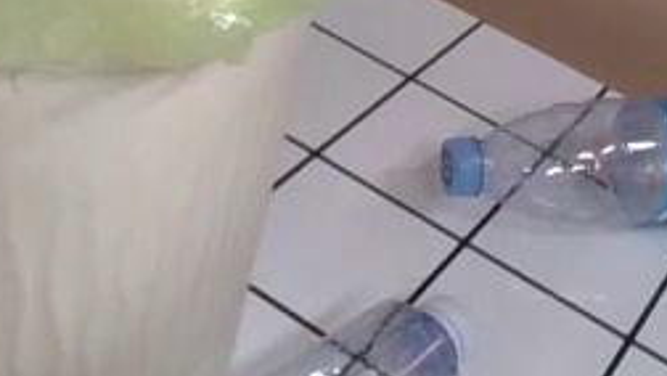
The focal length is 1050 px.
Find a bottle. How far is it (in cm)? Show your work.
Pixel: (607, 160)
Edges: (611, 99), (611, 221)
Apparent size = 221 − 99 = 122 px
Real size ≈ 6.9 cm
Distance = focal length × real size ÷ apparent size = 1050 × 6.9 ÷ 122 = 59.4 cm
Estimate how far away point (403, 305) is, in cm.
51.8
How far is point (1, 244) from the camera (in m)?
0.28
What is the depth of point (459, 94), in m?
0.67
